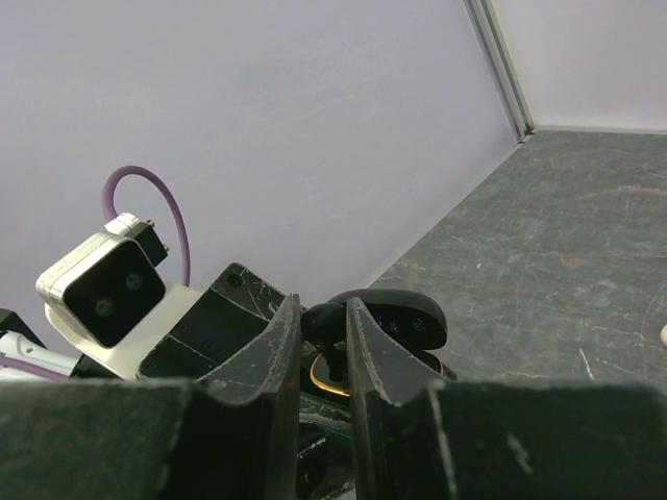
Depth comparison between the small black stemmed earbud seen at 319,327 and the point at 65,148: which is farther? point at 65,148
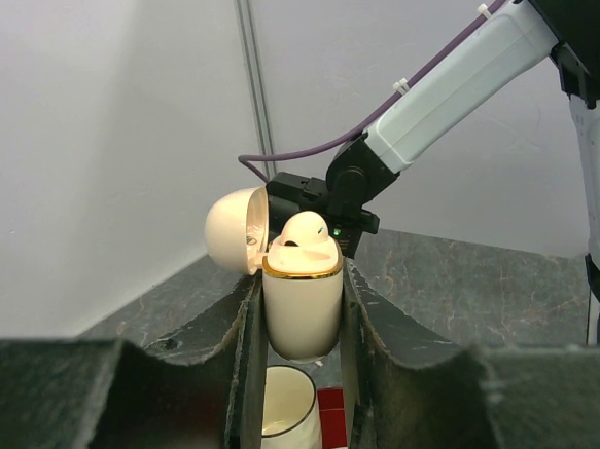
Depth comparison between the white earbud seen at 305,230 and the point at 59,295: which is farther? point at 59,295
